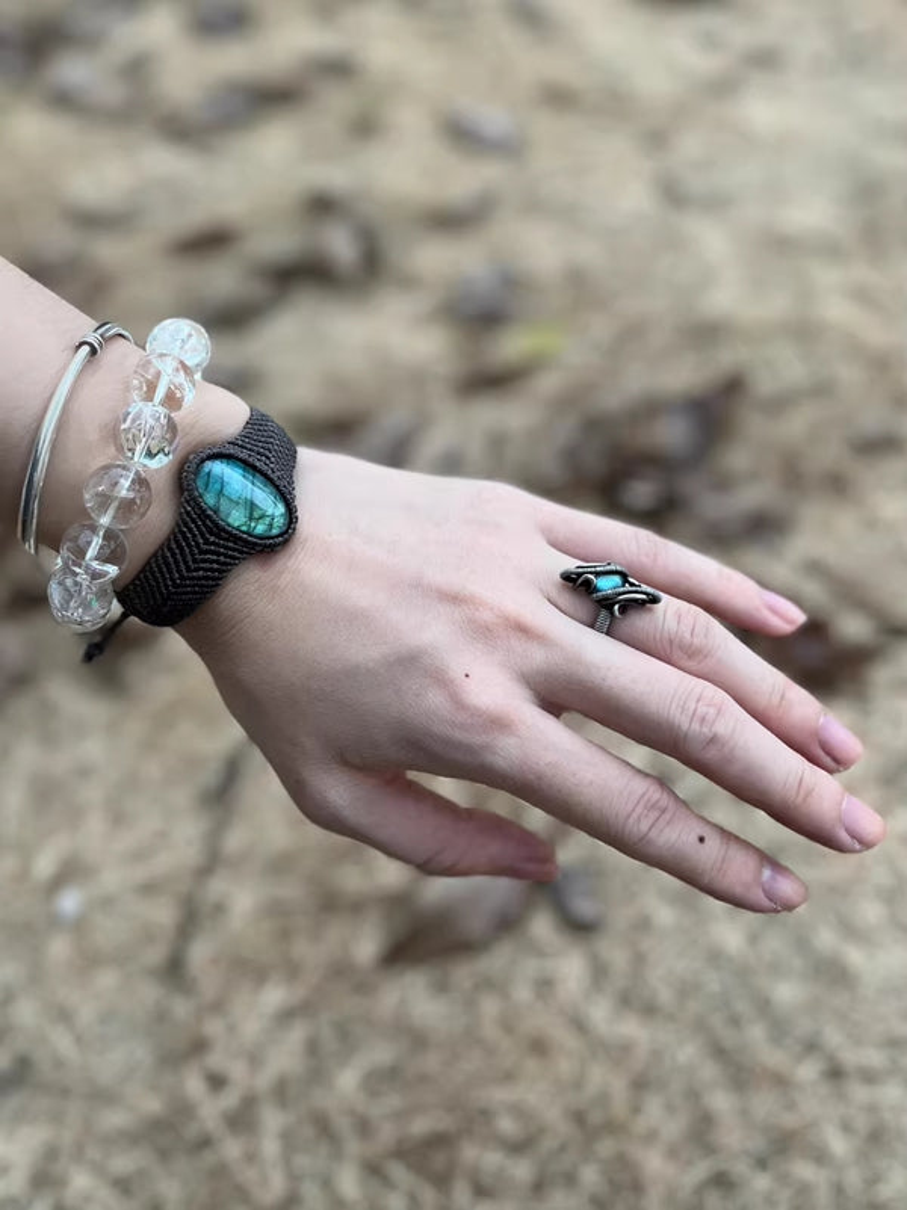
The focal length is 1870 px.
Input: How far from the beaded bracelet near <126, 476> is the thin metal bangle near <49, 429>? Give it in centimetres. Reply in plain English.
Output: About 2.1 centimetres apart.
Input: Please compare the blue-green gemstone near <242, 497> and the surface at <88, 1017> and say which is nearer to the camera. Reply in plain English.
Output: The blue-green gemstone near <242, 497> is closer.
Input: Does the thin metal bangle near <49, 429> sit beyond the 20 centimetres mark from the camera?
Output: yes
